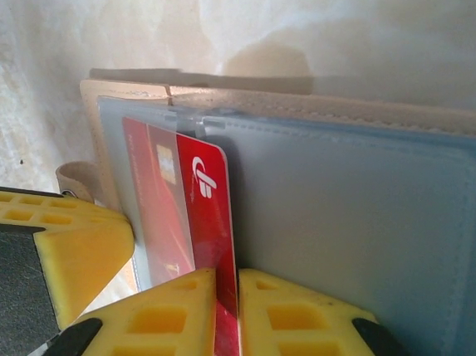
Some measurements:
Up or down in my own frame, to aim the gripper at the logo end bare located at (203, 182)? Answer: Up.
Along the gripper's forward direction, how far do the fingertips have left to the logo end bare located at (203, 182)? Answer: 0.6 centimetres.
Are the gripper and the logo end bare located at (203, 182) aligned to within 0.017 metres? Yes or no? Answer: No.
